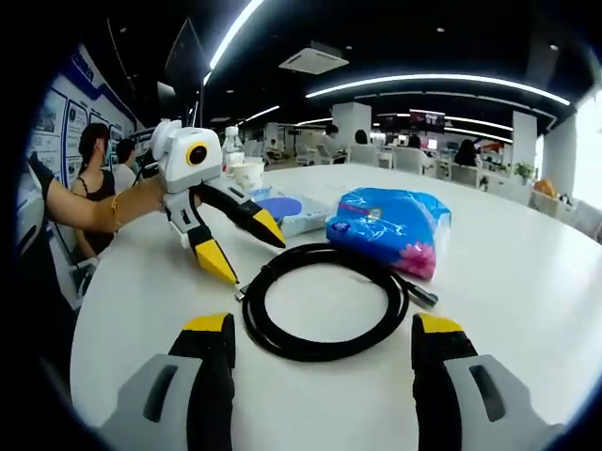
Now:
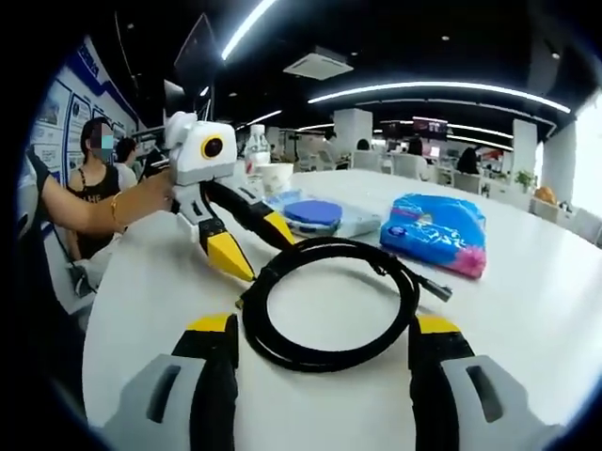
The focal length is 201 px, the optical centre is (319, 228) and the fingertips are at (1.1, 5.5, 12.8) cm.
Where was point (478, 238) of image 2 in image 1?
[429, 235]
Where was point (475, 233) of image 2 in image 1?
[425, 229]
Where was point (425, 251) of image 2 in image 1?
[368, 248]
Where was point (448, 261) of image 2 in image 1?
[393, 259]
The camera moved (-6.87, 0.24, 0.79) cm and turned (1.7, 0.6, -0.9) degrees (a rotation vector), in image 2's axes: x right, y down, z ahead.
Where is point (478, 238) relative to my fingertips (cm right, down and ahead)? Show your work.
Same point in image 1: (429, 235)
Lens distortion: too large to triangulate
Depth ≈ 16.8 cm
Right of the camera ≈ 17.5 cm
Down from the camera ≈ 1.1 cm
From the fingertips = (right, down, depth) − fingertips = (17.5, 1.1, 16.8) − (1.1, 5.5, 12.8) = (16.4, -4.4, 4.0) cm
Would closing now pinch that exact spot? no
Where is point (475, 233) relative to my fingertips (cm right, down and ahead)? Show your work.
Same point in image 1: (425, 229)
Lens distortion: too large to triangulate
Depth ≈ 17.2 cm
Right of the camera ≈ 17.2 cm
Down from the camera ≈ 0.5 cm
From the fingertips = (right, down, depth) − fingertips = (17.2, 0.5, 17.2) − (1.1, 5.5, 12.8) = (16.1, -5.0, 4.4) cm
Would closing now pinch that exact spot? no
